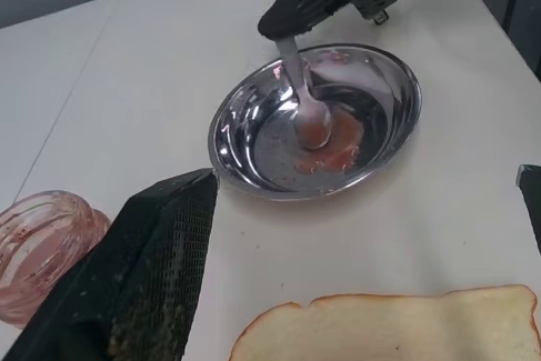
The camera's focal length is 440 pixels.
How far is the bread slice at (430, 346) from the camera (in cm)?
18.3
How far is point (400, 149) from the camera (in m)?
0.241
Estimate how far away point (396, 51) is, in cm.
32.4
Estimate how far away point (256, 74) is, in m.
0.312
